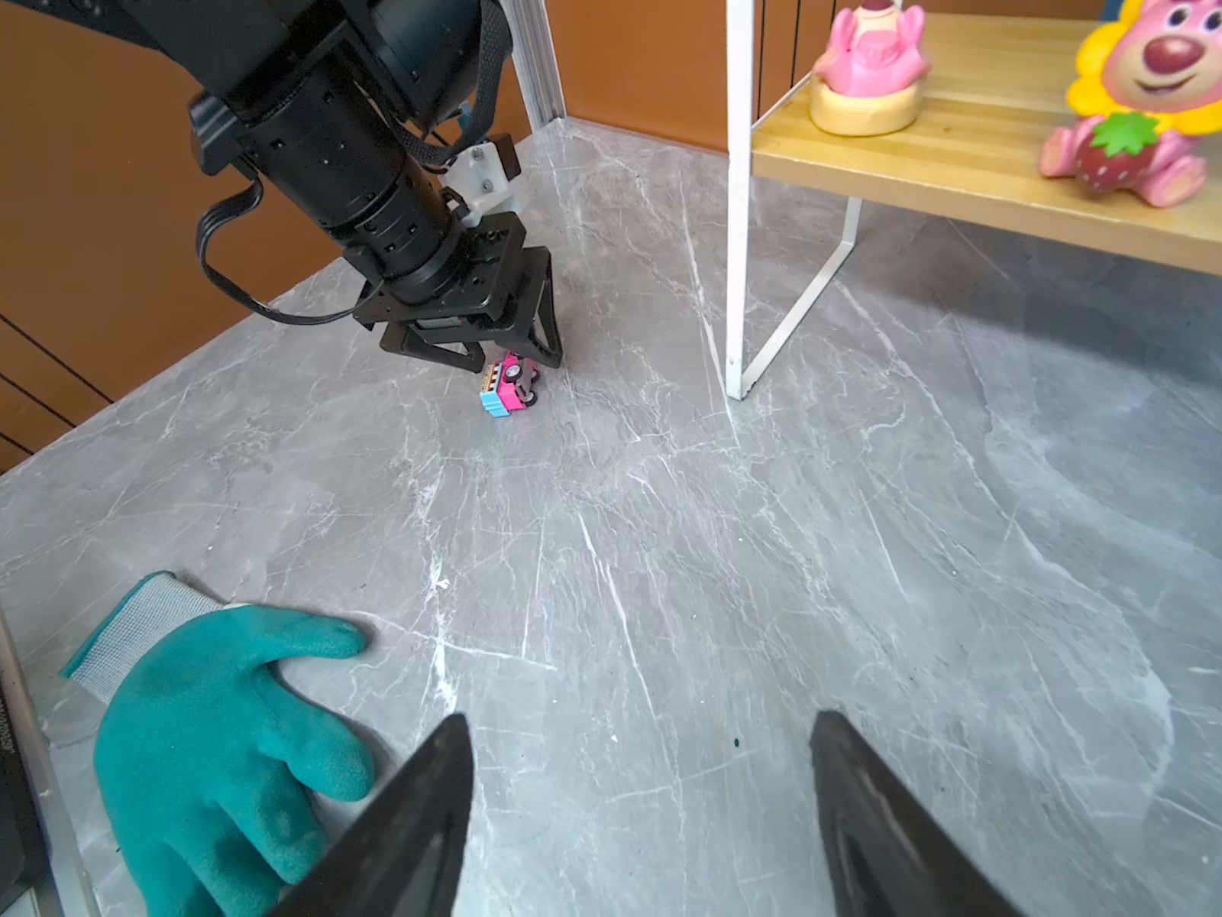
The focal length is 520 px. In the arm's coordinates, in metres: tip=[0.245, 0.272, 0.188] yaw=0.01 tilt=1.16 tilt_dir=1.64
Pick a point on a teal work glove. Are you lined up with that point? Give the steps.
Teal work glove: pixel (208, 750)
Going straight down, the gripper lands at: (691, 828)
Error right in the image ≈ -0.238 m
Error up in the image ≈ 0.034 m
Image right, in the arm's axes = (cos(yaw), sin(yaw)) = (cos(0.01), sin(0.01)) = (1.000, 0.010)
Image up, in the arm's axes = (-sin(yaw), cos(yaw)) = (-0.010, 1.000)
Move = error right × image right + error up × image up = -0.238 × (1.000, 0.010) + 0.034 × (-0.010, 1.000) = (-0.238, 0.032) m
Goal = tip + move = (0.245, 0.272) + (-0.238, 0.032) = (0.007, 0.304) m
Distance to move = √((-0.238)² + 0.032²) = 0.240 m
Lined up (within 0.02 m)? 0.240 ≥ 0.02, so no
